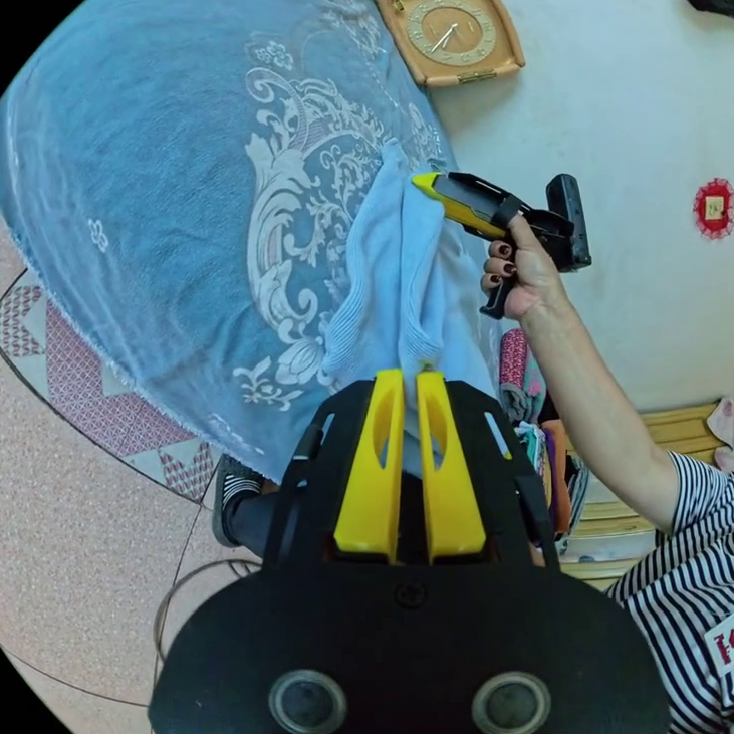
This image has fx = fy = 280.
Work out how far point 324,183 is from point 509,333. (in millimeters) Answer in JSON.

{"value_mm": 1639}

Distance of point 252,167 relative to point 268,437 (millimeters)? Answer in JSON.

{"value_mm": 329}

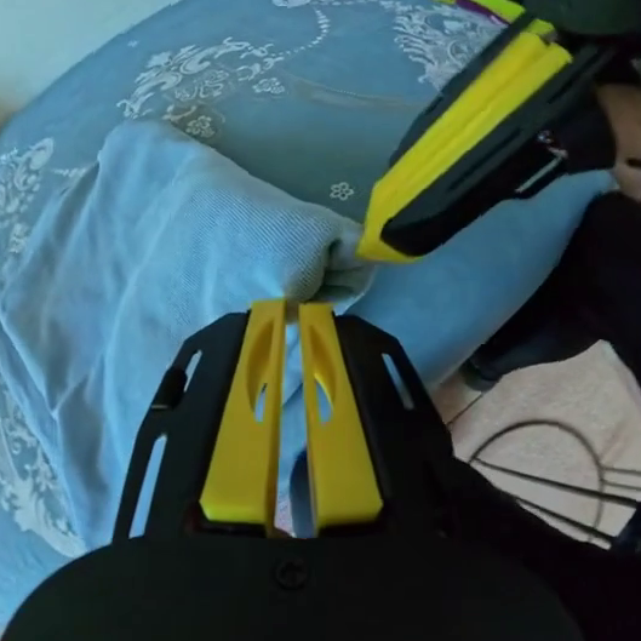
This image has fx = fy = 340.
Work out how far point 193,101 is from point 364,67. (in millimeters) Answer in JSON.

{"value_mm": 353}

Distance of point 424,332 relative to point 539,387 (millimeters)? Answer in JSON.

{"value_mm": 993}

